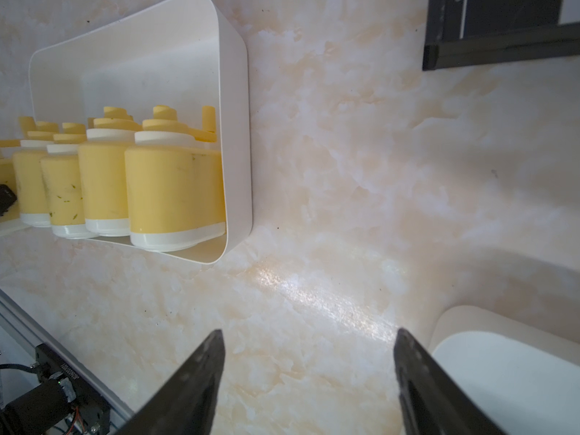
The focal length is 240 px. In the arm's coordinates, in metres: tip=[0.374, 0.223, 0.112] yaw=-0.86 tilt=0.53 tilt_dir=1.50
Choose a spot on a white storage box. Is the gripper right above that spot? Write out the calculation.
White storage box: at (168, 56)
Going straight down, the gripper lands at: (361, 267)
Error right in the picture ≈ -0.191 m
Error up in the picture ≈ 0.175 m
Picture right, in the arm's axes = (cos(yaw), sin(yaw)) = (cos(-0.86), sin(-0.86)) = (0.652, -0.758)
Picture up, in the arm's axes = (-sin(yaw), cos(yaw)) = (0.758, 0.652)
Move = error right × picture right + error up × picture up = -0.191 × (0.652, -0.758) + 0.175 × (0.758, 0.652) = (0.008, 0.259) m
New position = tip + move = (0.374, 0.223) + (0.008, 0.259) = (0.382, 0.482) m
Length of the move = √(0.008² + 0.259²) = 0.259 m
Lined up (within 0.02 m)? 0.259 ≥ 0.02, so no
